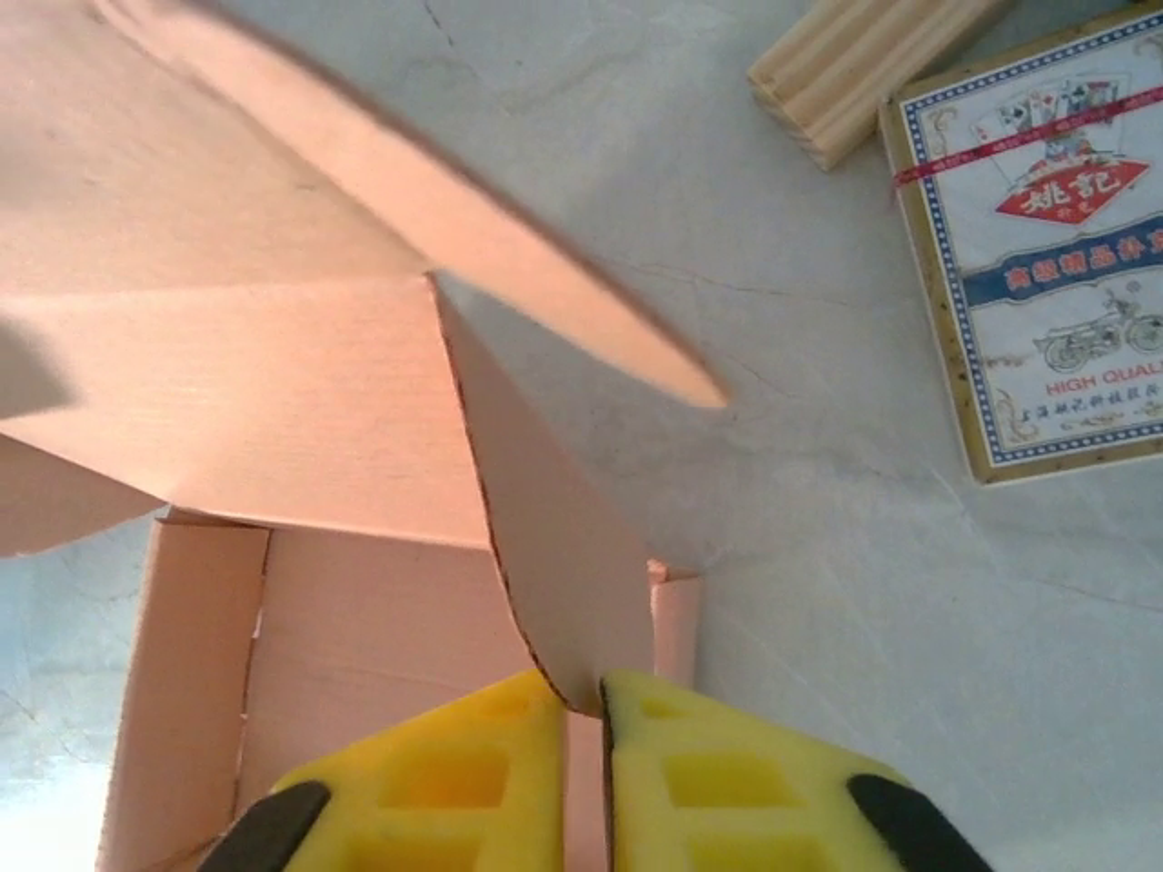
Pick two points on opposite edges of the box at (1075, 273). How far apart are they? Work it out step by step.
True size ≈ 8.6 cm
Edge pixels: (1018, 50), (1123, 459)
Size in pixels = √((1123 − 1018)² + (459 − 50)²) = 422 px
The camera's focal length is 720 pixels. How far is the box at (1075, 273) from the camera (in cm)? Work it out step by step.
Distance = focal length × true size ÷ size in pixels = 720 × 8.6 ÷ 422 = 14.7 cm
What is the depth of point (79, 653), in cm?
27.9
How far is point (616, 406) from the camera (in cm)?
19.8
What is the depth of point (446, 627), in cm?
21.3
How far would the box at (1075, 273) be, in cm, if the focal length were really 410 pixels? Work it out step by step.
Distance = focal length × true size ÷ size in pixels = 410 × 8.6 ÷ 422 = 8.4 cm
